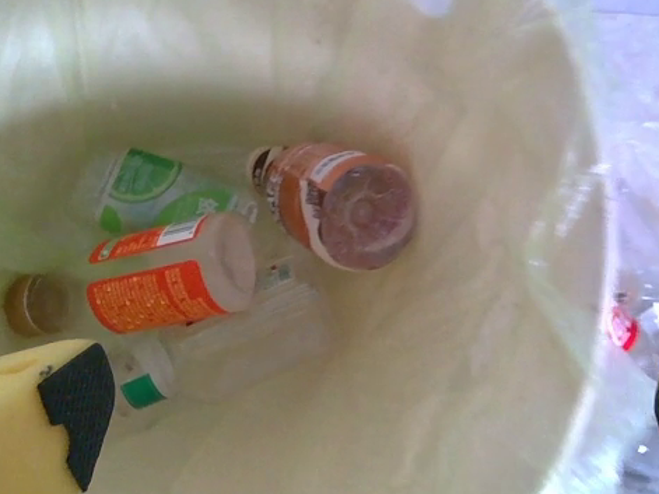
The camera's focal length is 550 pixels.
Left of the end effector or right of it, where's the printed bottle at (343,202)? Left.
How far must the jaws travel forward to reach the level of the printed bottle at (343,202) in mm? Approximately 166 mm.
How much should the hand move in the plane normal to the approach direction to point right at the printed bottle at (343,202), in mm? 20 mm left / 60 mm down.
